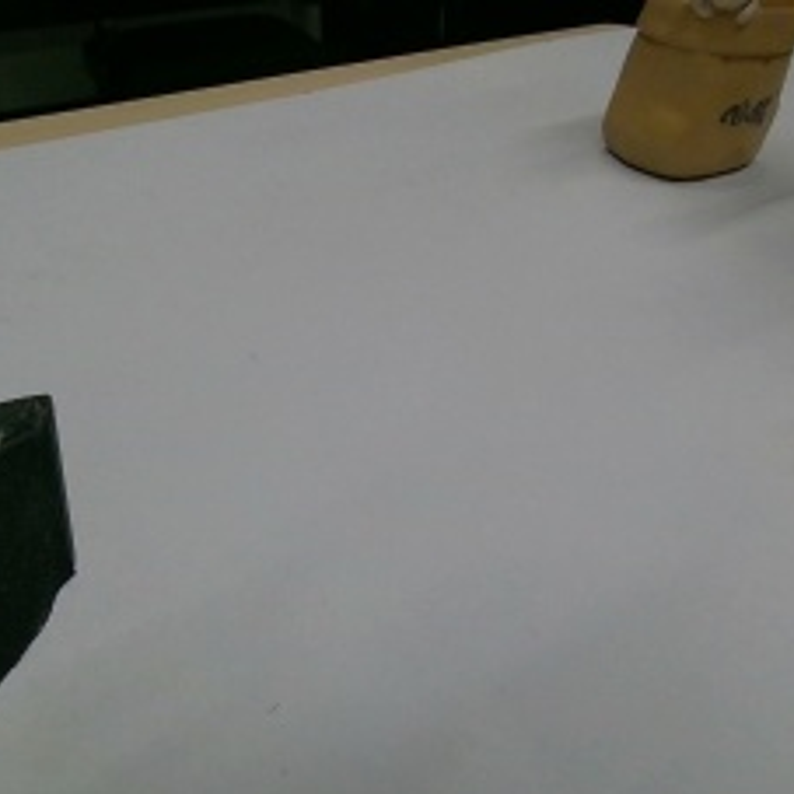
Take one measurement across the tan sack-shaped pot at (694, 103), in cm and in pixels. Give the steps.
True size ≈ 7.7 cm
Edge pixels: (630, 53), (779, 104)
Size in pixels = √((779 − 630)² + (104 − 53)²) = 157 px
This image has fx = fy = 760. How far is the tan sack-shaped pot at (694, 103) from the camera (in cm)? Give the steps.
Depth = focal length × true size / size in pixels = 760 × 7.7 / 157 = 37.3 cm
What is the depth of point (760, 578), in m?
0.193
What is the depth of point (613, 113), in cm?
39.0
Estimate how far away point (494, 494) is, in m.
0.212
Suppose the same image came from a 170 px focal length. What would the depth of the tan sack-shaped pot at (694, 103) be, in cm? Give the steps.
Depth = focal length × true size / size in pixels = 170 × 7.7 / 157 = 8.3 cm
